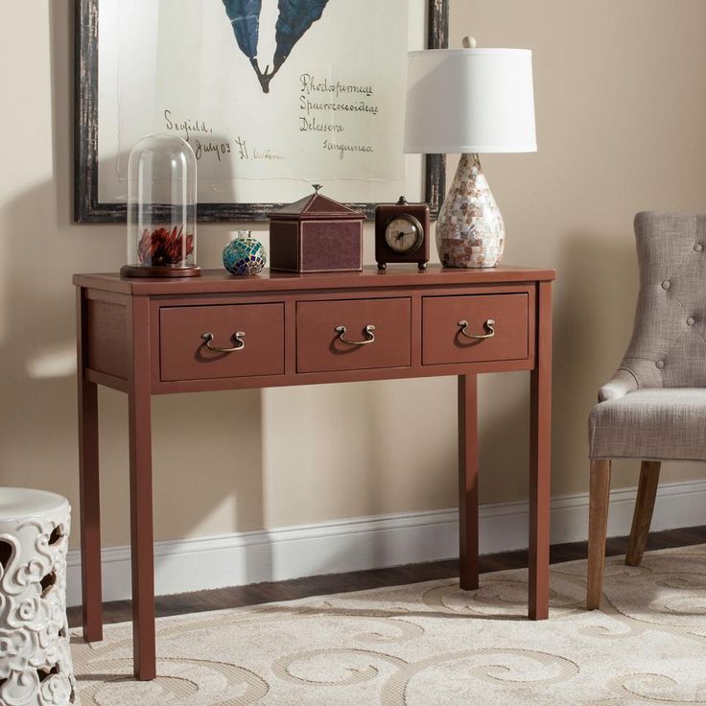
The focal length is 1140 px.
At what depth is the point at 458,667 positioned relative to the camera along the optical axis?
2.39 metres

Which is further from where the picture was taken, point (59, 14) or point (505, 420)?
point (505, 420)

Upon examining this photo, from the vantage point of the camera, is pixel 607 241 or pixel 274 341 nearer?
pixel 274 341

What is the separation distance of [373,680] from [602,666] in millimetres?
489

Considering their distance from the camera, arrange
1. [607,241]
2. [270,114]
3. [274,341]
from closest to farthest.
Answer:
[274,341] → [270,114] → [607,241]

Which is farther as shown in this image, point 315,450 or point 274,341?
point 315,450

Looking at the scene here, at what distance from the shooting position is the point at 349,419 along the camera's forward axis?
3104 mm

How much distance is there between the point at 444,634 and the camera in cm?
259

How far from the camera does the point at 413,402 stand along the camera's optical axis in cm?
319

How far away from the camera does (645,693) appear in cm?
226

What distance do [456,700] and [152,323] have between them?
37.3 inches

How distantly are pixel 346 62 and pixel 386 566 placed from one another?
1.36 metres

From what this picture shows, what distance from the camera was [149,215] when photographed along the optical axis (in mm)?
2572

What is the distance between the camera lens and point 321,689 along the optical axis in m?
2.27

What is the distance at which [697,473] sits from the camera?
3.65m

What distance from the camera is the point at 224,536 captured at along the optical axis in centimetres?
297

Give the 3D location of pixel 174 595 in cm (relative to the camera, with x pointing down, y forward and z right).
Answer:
(61, 289, -45)

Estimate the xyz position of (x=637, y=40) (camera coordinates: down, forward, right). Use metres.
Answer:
(-0.92, 3.38, 0.84)

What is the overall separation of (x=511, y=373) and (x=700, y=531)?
2.68ft

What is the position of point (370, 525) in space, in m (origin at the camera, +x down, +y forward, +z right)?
(0.48, 3.15, 0.05)

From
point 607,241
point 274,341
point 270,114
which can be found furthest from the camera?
point 607,241

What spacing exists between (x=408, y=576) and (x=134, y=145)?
1.33 meters

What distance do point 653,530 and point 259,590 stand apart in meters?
1.31
